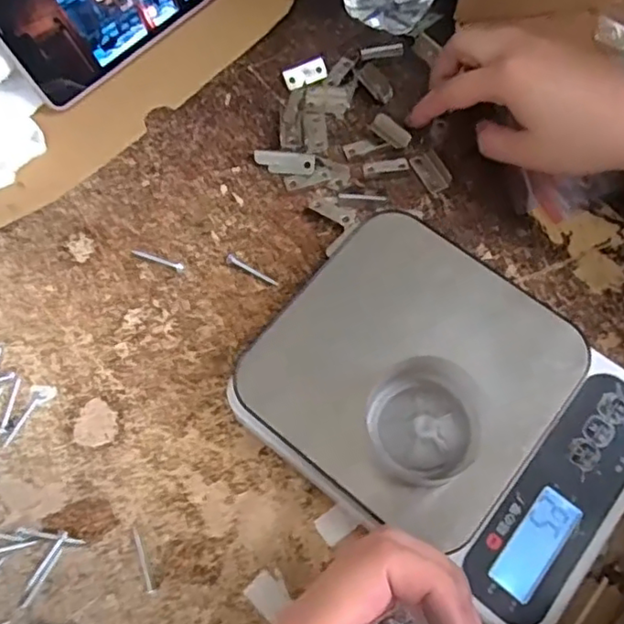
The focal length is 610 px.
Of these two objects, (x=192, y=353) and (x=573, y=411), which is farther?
(x=192, y=353)

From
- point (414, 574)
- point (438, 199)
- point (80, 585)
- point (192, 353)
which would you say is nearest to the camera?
point (414, 574)

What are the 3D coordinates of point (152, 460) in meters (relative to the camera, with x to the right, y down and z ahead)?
(-0.085, 0.079, 0.326)

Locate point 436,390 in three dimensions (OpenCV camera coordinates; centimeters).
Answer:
(6.1, 3.8, 29.9)

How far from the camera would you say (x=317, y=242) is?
14.71 inches

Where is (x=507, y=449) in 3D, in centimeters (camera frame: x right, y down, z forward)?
(9.2, 6.5, 28.7)

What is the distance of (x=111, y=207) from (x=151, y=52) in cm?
11.9

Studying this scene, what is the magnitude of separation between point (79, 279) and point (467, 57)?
0.265 meters

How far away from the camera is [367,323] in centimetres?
30.9

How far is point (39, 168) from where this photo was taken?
395 millimetres

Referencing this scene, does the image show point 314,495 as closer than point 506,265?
Yes

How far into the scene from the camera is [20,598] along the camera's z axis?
0.986 ft

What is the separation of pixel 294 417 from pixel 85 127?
0.821 ft

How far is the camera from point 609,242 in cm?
37.1

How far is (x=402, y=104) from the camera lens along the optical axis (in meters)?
0.413

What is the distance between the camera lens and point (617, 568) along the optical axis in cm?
30.1

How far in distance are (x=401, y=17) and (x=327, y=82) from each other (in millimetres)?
95

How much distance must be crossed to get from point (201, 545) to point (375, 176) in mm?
239

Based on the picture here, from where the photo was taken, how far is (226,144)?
15.83 inches

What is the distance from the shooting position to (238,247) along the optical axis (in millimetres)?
373

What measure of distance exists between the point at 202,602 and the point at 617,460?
21.7 centimetres

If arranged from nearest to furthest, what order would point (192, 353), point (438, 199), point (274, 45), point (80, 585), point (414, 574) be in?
point (414, 574) → point (80, 585) → point (192, 353) → point (438, 199) → point (274, 45)

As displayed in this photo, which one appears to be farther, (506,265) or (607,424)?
(506,265)
